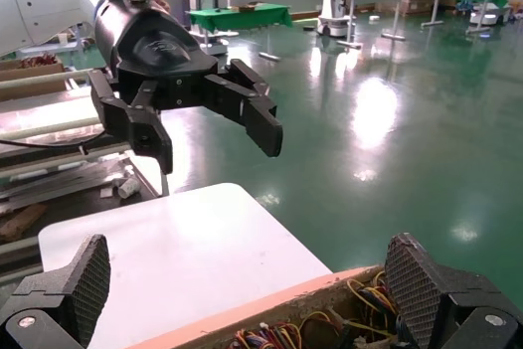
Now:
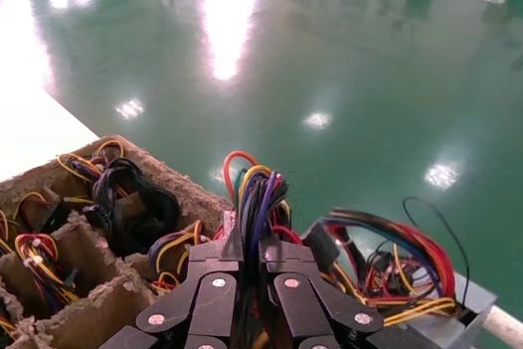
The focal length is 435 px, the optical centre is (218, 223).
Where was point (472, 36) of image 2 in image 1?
out of view
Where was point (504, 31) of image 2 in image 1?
out of view
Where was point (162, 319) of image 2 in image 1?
on the gripper
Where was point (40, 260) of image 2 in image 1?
out of view
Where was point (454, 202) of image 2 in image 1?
out of view
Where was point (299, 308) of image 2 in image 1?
on the gripper
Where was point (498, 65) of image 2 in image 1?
out of view
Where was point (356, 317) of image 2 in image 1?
on the gripper
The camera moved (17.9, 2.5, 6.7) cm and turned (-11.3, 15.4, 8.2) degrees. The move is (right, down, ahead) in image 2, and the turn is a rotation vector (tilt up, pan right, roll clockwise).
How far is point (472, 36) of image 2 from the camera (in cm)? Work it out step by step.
In image 1: out of view, so can't triangulate
Depth by eye ≈ 296.5 cm
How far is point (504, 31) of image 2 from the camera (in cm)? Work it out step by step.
In image 1: out of view, so can't triangulate
Depth by eye ≈ 304.0 cm
